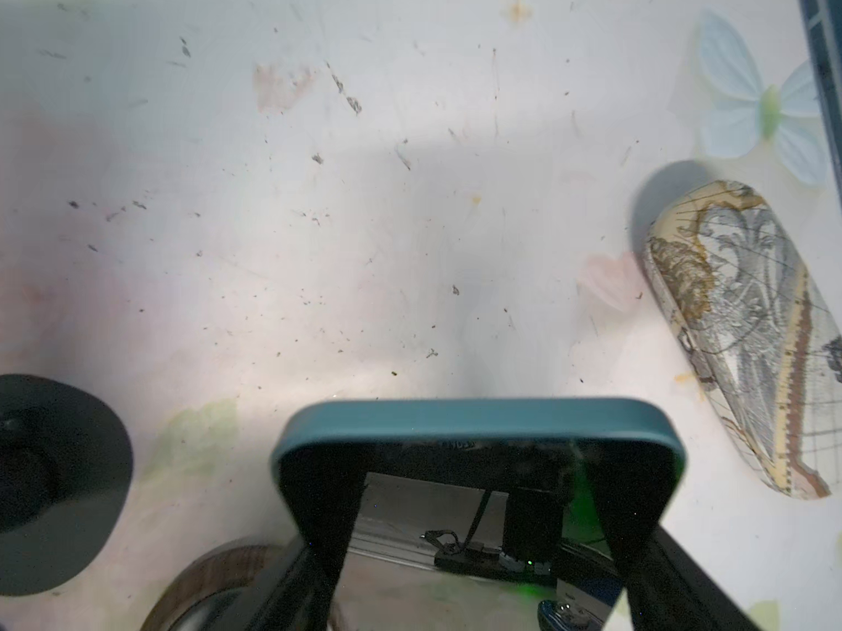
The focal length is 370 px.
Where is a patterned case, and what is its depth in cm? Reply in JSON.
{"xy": [737, 296], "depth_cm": 17.6}
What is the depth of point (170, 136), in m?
0.176
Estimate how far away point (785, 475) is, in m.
0.186
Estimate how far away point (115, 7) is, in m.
0.176
